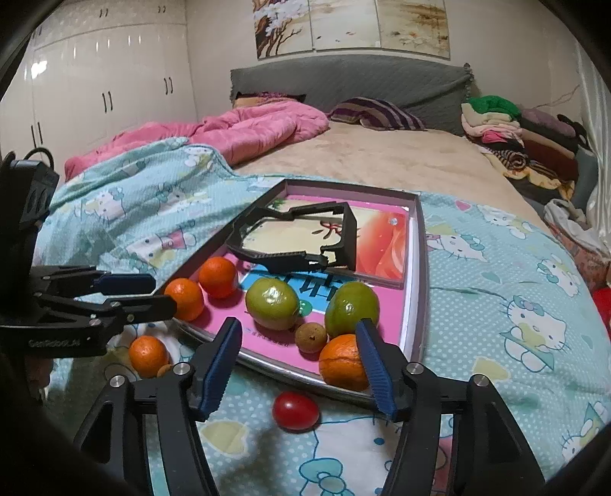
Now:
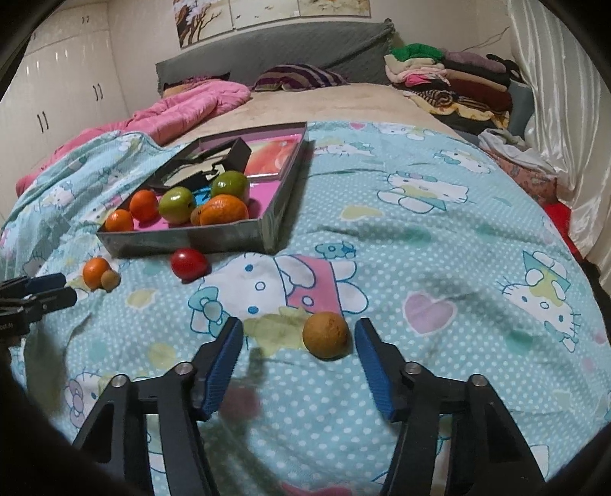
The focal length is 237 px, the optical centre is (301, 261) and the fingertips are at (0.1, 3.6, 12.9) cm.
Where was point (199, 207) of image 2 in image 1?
[310, 324]
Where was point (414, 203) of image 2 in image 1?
[532, 360]
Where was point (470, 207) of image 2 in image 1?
[567, 356]
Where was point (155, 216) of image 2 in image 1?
[234, 296]
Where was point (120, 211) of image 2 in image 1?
[187, 283]
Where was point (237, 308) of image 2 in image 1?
[364, 489]
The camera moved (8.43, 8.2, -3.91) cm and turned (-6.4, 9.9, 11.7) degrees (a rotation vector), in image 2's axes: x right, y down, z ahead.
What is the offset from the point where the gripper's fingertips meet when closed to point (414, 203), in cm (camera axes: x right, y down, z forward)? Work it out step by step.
In image 1: (532, 360)
Lens distortion: too large to triangulate
Estimated depth ≈ 19.1 cm
Right of the camera ≈ 10.1 cm
Down from the camera ≈ -5.2 cm
From the fingertips = (right, down, depth) - fingertips = (10.1, -5.2, 19.1) - (0.1, 3.6, 12.9) = (10.0, -8.8, 6.2) cm
Would the fingertips close on that exact spot? no
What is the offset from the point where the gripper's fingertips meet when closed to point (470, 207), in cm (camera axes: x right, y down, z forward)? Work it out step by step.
In image 1: (567, 356)
Lens distortion: too large to triangulate
Estimated depth ≈ 18.8 cm
Right of the camera ≈ 17.0 cm
Down from the camera ≈ -5.4 cm
From the fingertips = (right, down, depth) - fingertips = (17.0, -5.4, 18.8) - (0.1, 3.6, 12.9) = (16.9, -9.0, 5.9) cm
Would the fingertips close on that exact spot? no
